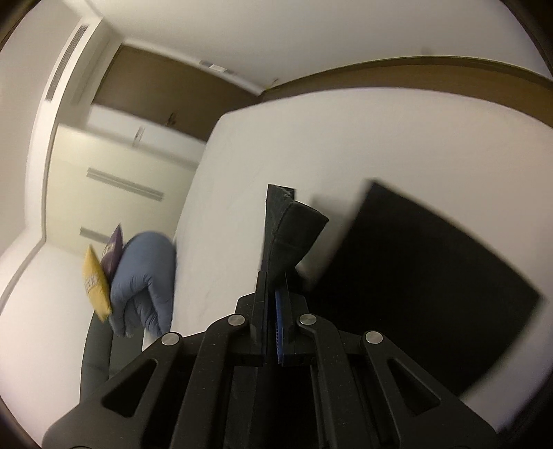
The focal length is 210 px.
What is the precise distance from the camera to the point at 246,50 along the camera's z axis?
5.302ft

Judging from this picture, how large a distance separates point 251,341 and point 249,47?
2300 mm

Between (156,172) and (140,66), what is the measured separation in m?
1.583

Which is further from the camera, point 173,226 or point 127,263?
point 173,226

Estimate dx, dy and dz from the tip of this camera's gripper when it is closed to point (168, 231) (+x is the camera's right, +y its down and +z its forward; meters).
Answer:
(-1.357, 0.049, 2.446)

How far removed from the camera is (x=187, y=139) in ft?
8.380

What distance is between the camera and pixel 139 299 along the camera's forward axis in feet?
3.370

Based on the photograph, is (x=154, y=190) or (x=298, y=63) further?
(x=154, y=190)

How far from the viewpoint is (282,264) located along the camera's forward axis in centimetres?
11.8

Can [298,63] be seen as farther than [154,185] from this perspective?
No

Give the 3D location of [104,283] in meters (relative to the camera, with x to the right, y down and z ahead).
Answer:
(-1.067, 0.370, 1.016)

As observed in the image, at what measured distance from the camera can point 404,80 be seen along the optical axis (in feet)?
2.617

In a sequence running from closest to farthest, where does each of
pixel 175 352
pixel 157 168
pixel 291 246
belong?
pixel 175 352, pixel 291 246, pixel 157 168

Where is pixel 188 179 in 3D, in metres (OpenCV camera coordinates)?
(-1.049, -0.575, 2.508)

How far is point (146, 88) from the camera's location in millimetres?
2027

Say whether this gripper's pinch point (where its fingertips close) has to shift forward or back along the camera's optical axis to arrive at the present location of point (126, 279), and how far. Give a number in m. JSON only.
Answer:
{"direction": "forward", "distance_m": 0.821}

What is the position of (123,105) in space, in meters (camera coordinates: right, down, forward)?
(-1.964, -1.588, 1.993)

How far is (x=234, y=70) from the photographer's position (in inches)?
86.05

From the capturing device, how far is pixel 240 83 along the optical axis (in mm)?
2424

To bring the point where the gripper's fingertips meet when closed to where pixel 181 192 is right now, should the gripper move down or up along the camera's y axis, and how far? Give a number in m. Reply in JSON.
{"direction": "up", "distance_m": 0.455}

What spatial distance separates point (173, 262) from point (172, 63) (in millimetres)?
2622

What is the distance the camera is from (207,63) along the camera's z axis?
6.984ft

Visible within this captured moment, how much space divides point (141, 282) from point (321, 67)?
209.7cm

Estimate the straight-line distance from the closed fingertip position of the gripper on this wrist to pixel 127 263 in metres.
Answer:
1.277

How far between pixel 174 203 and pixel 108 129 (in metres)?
1.470

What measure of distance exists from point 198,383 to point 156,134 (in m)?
3.022

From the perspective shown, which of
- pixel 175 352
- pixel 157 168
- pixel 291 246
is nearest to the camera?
pixel 175 352
